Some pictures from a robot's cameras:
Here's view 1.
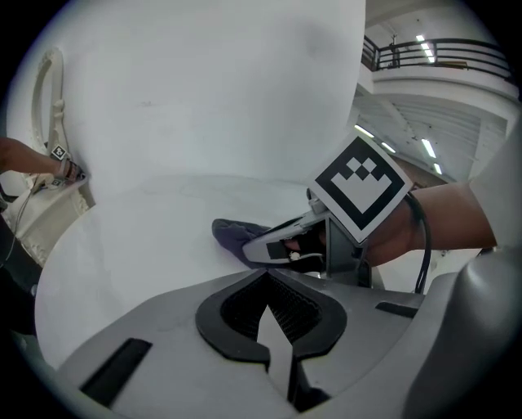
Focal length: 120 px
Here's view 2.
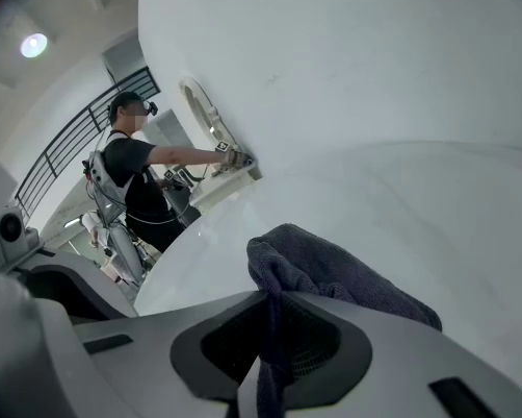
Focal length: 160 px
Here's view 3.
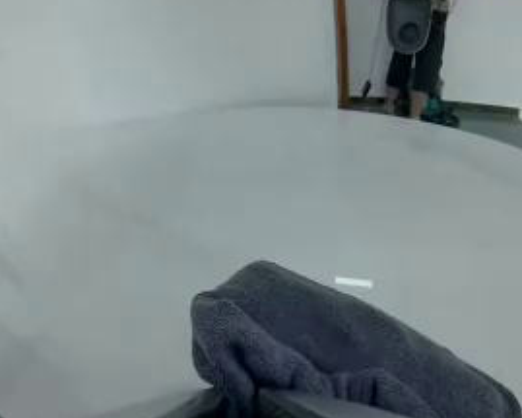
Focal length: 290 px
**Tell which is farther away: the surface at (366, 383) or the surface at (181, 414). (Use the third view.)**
In terms of distance to the camera, between the surface at (366, 383) and the surface at (181, 414) the larger belongs to the surface at (366, 383).

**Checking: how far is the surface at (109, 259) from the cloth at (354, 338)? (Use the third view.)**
The direct distance between the surface at (109, 259) and the cloth at (354, 338) works out to 0.198 meters.

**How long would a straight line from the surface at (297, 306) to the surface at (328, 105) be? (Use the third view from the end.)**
In the real scene, the surface at (297, 306) and the surface at (328, 105) are separated by 0.607 meters, point to point.

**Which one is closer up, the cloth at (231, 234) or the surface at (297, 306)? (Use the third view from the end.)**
Measured from the camera, the closer of the cloth at (231, 234) and the surface at (297, 306) is the surface at (297, 306).

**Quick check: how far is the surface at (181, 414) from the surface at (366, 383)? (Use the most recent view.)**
From the surface at (181, 414) to the surface at (366, 383) it is 0.072 meters.

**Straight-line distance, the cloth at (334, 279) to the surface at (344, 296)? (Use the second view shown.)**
The direct distance between the cloth at (334, 279) and the surface at (344, 296) works out to 0.015 meters.

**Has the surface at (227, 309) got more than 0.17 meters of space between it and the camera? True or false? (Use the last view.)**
false

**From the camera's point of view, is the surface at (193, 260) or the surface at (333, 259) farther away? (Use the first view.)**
Of the surface at (333, 259) and the surface at (193, 260), the one sitting further away is the surface at (193, 260).

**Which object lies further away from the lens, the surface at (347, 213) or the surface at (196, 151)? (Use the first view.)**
Of the surface at (347, 213) and the surface at (196, 151), the more distant from the viewpoint is the surface at (196, 151).

